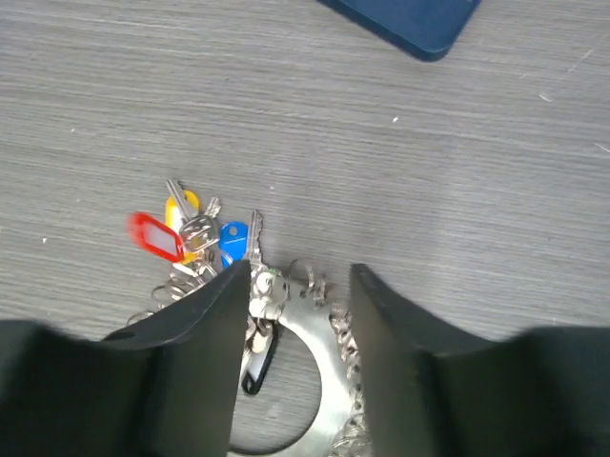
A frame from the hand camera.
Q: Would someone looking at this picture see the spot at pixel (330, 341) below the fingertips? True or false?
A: true
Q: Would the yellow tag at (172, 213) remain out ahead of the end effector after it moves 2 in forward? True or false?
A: true
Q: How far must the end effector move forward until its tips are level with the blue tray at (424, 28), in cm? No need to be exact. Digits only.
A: 17
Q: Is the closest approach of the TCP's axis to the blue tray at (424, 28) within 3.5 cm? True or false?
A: false
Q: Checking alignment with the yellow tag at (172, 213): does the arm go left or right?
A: left
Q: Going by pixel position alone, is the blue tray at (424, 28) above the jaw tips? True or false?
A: true
